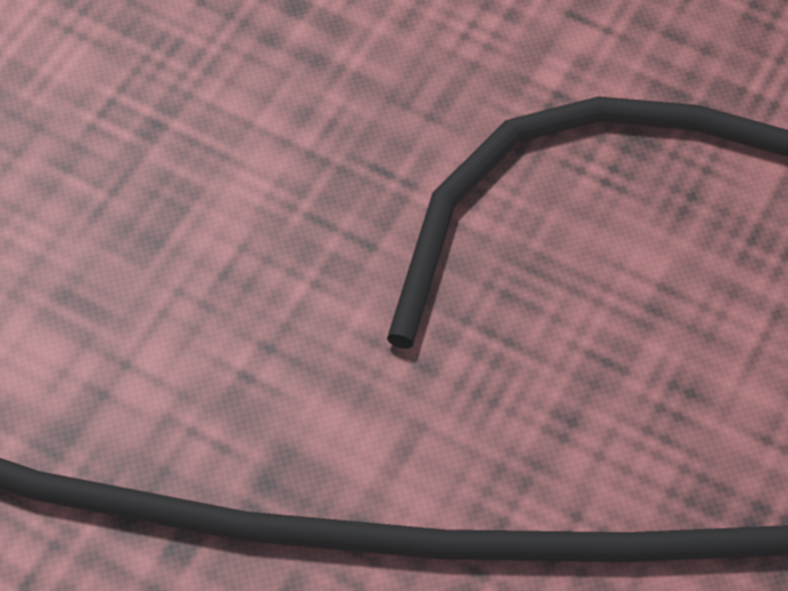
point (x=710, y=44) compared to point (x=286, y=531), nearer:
point (x=286, y=531)
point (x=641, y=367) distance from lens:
40 cm
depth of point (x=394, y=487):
38 cm
